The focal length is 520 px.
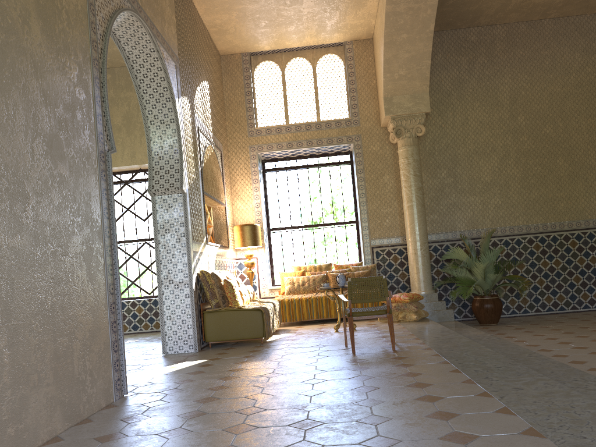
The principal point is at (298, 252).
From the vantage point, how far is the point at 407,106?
1373 cm

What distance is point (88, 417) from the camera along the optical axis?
5.53 m

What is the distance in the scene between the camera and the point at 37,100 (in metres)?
5.07

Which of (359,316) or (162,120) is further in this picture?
(162,120)

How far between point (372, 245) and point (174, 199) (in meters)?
6.57

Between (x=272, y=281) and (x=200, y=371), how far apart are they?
8160mm

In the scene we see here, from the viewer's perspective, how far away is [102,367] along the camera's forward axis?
19.6 feet

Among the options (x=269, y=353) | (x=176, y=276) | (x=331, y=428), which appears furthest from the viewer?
(x=176, y=276)

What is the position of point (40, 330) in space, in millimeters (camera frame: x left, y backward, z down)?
(2390, -4782, 729)

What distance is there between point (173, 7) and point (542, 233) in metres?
11.1

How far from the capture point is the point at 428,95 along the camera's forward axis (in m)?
13.7

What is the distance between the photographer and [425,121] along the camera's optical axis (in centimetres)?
1478

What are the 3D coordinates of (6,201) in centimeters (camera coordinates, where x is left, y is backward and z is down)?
(251, -445, -44)

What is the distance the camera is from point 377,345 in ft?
29.3

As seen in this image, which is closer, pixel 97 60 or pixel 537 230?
pixel 97 60

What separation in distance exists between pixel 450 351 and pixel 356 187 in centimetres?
832

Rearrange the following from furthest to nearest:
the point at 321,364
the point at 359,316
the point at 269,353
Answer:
the point at 269,353 > the point at 359,316 > the point at 321,364

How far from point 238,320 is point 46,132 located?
5.85 m

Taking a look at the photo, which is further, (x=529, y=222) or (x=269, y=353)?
(x=529, y=222)

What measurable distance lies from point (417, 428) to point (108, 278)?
13.3ft

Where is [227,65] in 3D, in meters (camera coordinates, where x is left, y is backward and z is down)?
(2.07, -15.24, -5.52)

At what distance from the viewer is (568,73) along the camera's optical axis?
14.6 m

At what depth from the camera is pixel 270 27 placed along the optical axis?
1381 cm
